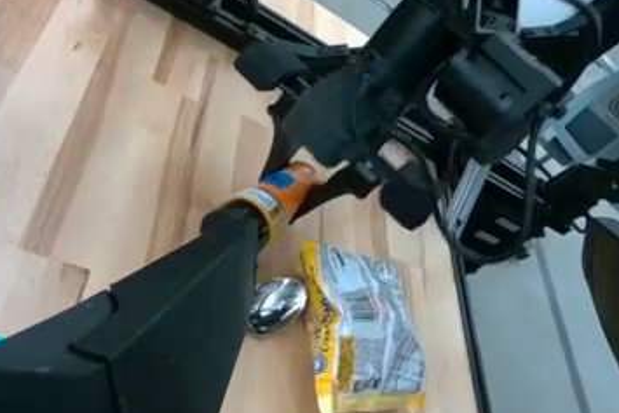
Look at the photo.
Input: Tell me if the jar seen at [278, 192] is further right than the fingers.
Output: No
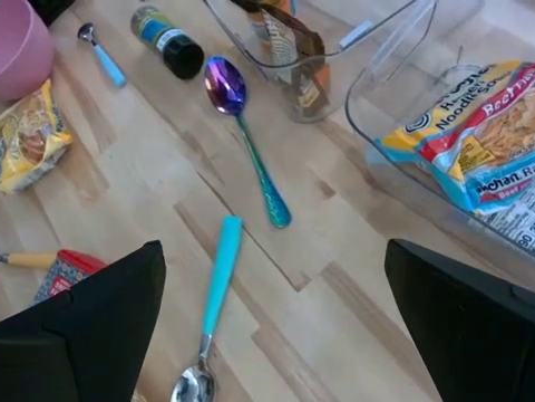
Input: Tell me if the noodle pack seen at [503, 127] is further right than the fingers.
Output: Yes
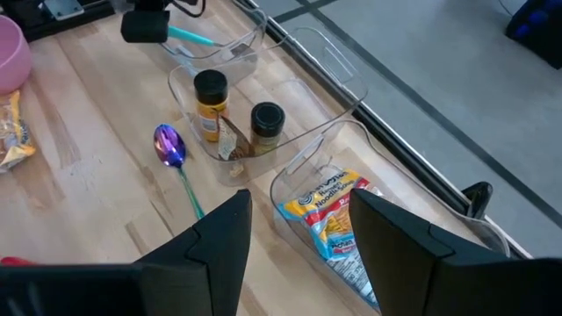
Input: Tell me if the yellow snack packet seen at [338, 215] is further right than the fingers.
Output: Yes
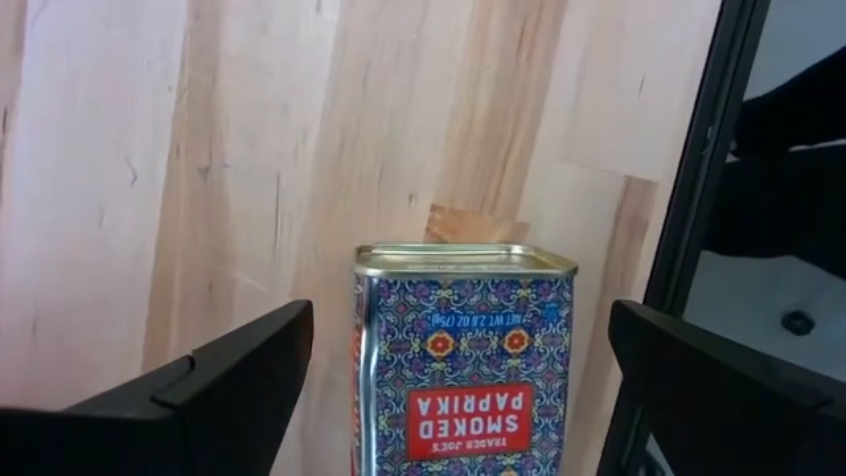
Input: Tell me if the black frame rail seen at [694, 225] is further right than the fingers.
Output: Yes
